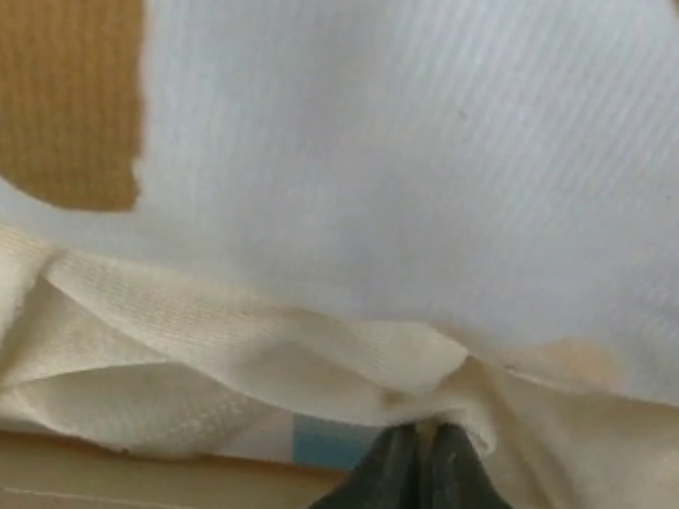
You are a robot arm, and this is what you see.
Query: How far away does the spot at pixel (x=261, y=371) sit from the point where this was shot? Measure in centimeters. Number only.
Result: 12.5
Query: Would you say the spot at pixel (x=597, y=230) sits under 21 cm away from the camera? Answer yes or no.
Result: yes
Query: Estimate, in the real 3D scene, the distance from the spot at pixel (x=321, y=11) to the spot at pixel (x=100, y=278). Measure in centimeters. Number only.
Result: 5.8
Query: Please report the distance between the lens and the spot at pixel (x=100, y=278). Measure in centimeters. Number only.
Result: 11.9
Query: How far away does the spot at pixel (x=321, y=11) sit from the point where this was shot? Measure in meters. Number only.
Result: 0.078
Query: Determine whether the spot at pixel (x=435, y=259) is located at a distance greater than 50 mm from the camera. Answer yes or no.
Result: yes
